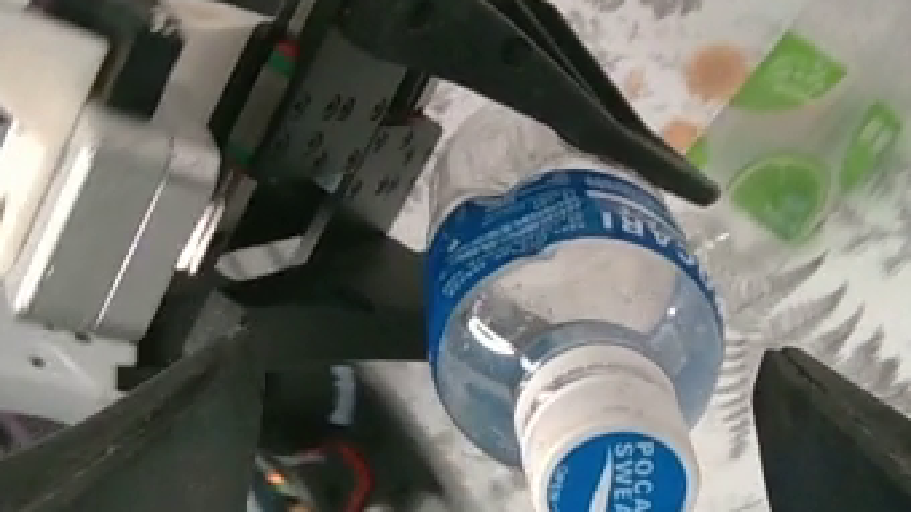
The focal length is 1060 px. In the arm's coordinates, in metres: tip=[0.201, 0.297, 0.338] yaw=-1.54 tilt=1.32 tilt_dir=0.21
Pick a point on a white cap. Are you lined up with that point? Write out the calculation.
White cap: pixel (601, 427)
Where the gripper would land if lowered vertically: (648, 417)
Offset right in the picture ≈ -0.006 m
Offset up in the picture ≈ -0.002 m
Picture right, in the arm's axes = (cos(yaw), sin(yaw)) = (cos(-1.54), sin(-1.54)) = (0.031, -1.000)
Picture up, in the arm's axes = (-sin(yaw), cos(yaw)) = (1.000, 0.031)
Move = offset right × picture right + offset up × picture up = -0.006 × (0.031, -1.000) + (-0.002) × (1.000, 0.031) = (-0.002, 0.006) m
Target = tip + move = (0.201, 0.297) + (-0.002, 0.006) = (0.199, 0.303) m
Distance to move = √((-0.002)² + 0.006²) = 0.006 m
Lined up (within 0.02 m)? 0.006 < 0.02, so yes
